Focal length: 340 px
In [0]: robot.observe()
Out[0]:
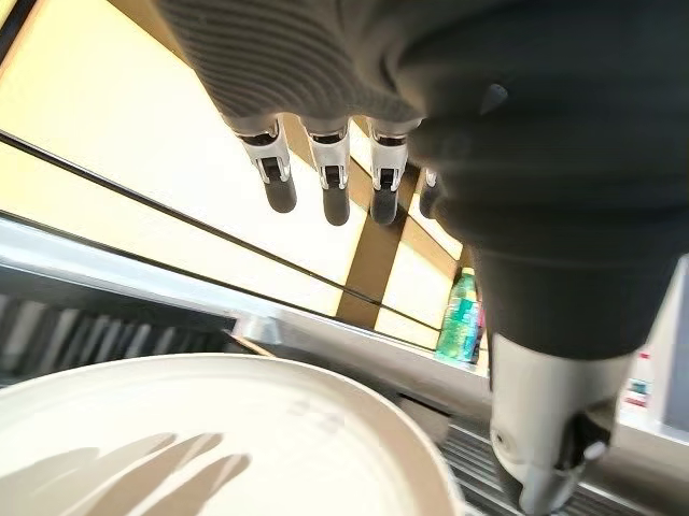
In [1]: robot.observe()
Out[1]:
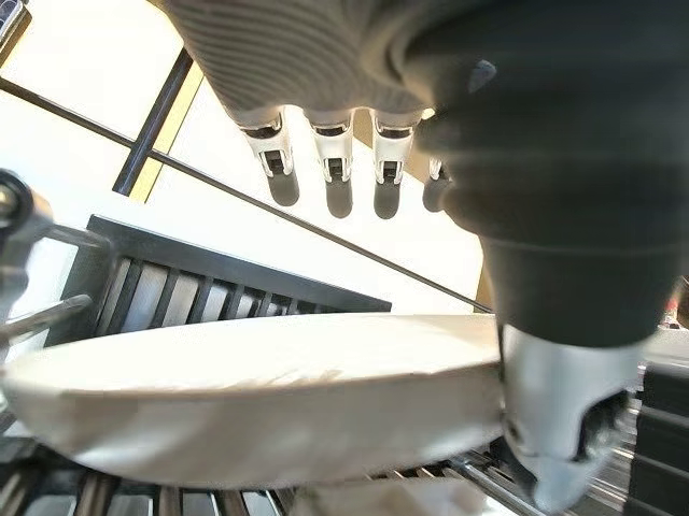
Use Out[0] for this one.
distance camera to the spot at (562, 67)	4.5 cm
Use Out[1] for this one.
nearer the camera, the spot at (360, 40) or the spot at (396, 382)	the spot at (360, 40)
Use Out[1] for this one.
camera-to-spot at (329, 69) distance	7.1 cm
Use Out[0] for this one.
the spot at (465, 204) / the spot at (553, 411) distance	4.7 cm
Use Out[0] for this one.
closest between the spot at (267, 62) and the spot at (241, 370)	the spot at (267, 62)
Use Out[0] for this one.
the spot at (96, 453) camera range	14.3 cm
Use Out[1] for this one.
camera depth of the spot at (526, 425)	8.0 cm
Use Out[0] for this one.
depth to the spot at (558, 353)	6.4 cm
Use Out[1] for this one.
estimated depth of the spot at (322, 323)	18.3 cm
